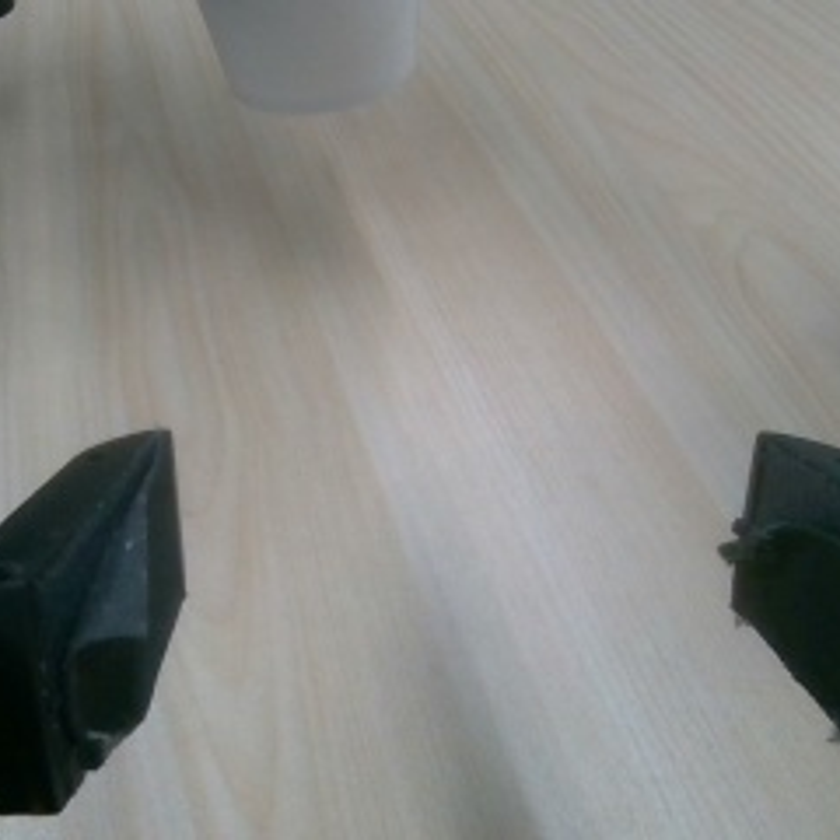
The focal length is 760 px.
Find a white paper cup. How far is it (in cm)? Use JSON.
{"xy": [313, 54], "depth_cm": 19.4}
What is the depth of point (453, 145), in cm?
28.8
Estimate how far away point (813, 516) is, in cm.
8.6
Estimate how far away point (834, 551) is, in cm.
7.9
